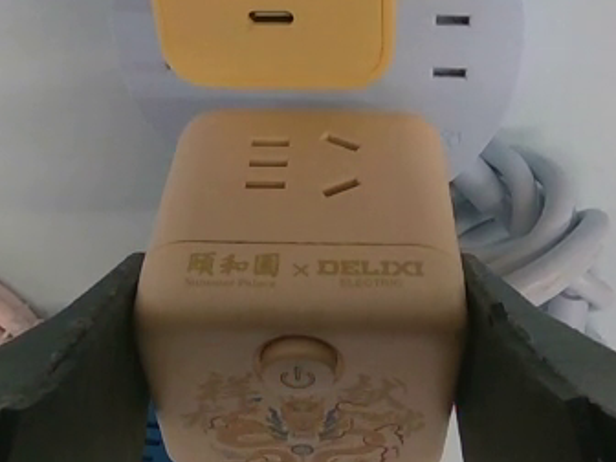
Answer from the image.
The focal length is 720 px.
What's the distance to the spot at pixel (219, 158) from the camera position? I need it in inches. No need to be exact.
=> The spot at pixel (219, 158) sits about 6 inches away.
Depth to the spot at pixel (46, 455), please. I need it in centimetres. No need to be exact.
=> That's 9 centimetres.
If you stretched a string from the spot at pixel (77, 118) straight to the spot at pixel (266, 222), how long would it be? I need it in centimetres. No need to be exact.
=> It's about 11 centimetres.
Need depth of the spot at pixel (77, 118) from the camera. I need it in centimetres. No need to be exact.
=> Depth: 22 centimetres.
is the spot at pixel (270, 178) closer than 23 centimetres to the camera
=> yes
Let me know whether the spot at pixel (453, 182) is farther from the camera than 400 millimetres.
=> no
